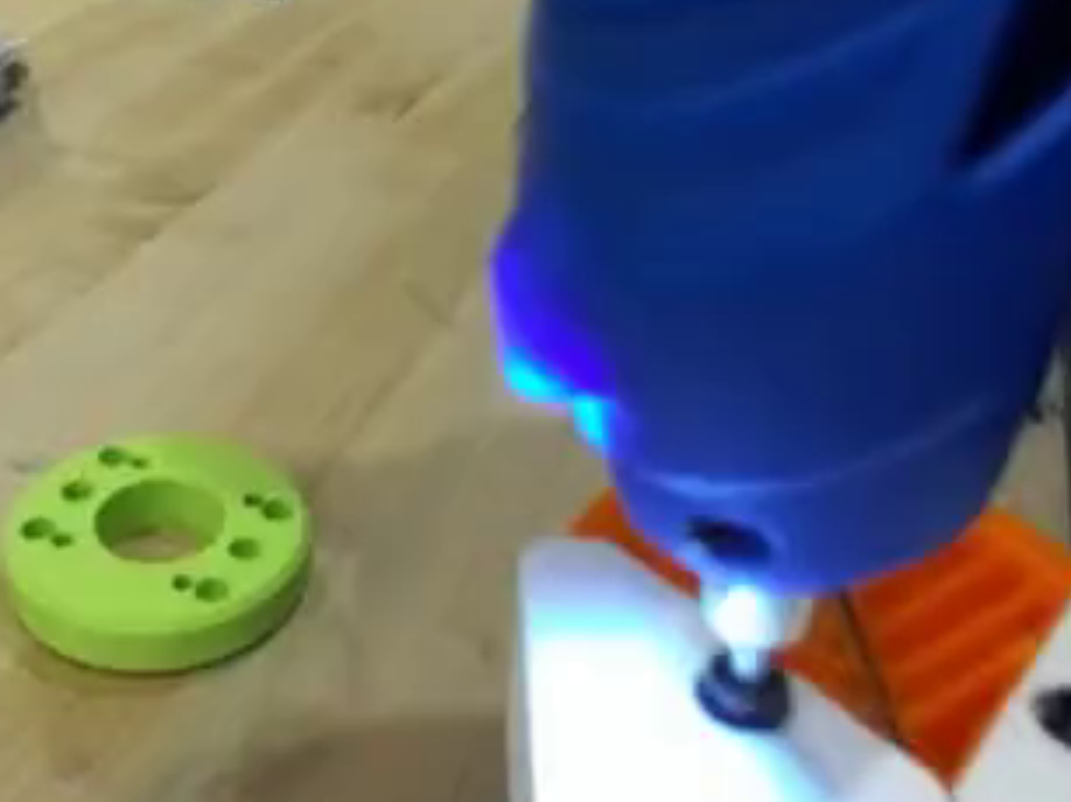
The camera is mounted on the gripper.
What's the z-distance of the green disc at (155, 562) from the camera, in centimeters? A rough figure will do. 39 cm
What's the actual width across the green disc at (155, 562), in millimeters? 87 mm
